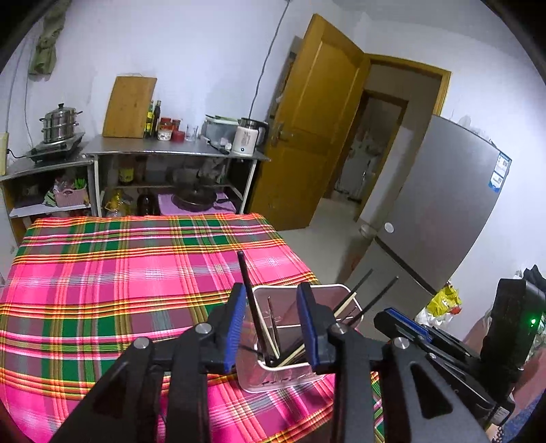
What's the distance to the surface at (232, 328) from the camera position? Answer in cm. 8.3 cm
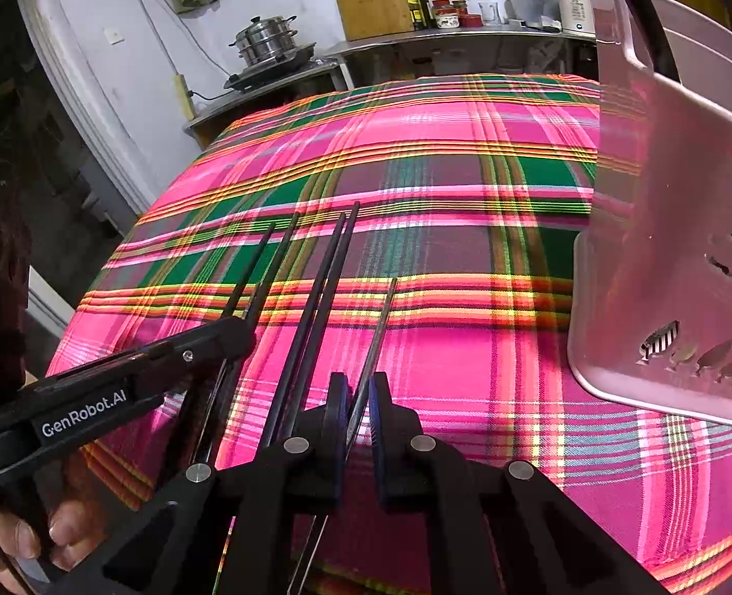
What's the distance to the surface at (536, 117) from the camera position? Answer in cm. 23.8 cm
